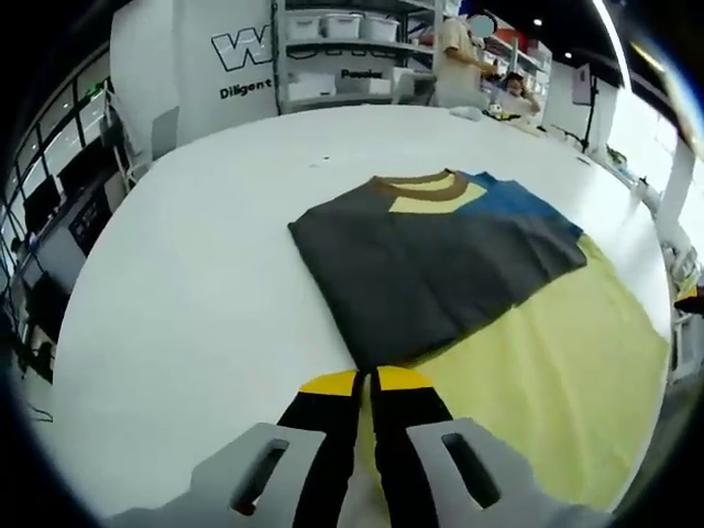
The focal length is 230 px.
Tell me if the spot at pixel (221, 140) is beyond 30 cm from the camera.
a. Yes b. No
a.
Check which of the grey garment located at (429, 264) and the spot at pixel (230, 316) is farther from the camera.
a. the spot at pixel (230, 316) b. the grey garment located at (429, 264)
b.
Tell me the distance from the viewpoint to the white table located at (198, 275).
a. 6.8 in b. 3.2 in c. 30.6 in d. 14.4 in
a.
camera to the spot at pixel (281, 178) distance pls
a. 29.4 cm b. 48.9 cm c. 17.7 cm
a.
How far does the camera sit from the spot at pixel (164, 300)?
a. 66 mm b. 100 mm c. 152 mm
c.
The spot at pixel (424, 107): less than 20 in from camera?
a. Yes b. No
b.
